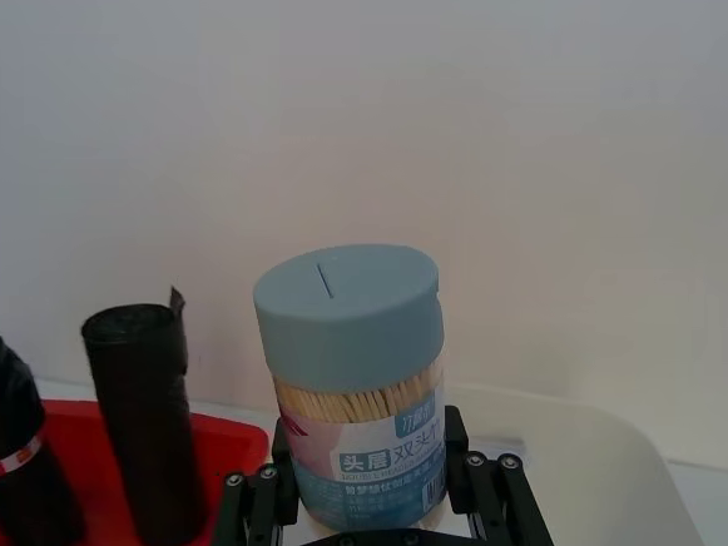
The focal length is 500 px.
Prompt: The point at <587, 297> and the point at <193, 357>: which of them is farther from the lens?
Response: That's the point at <193, 357>.

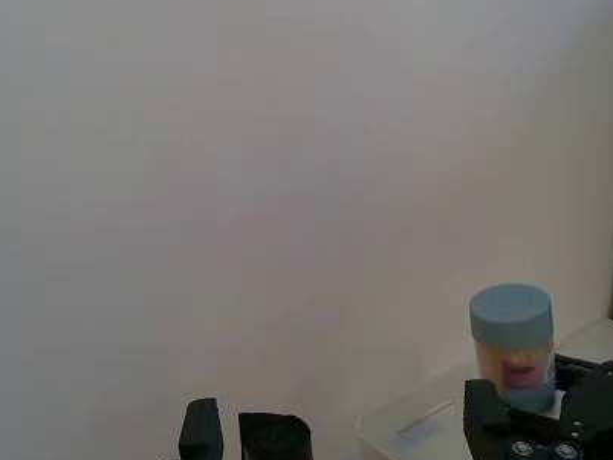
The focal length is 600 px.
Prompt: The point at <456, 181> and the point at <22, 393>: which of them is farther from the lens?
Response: That's the point at <456, 181>.

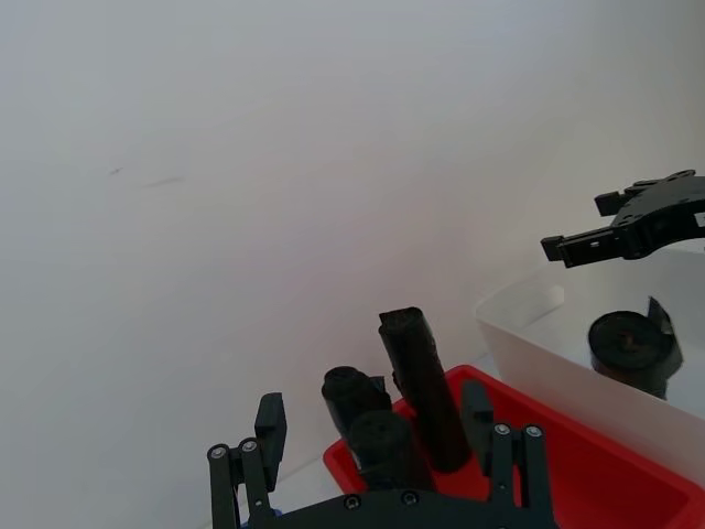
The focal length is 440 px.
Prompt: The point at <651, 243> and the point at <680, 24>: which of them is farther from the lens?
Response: That's the point at <680, 24>.

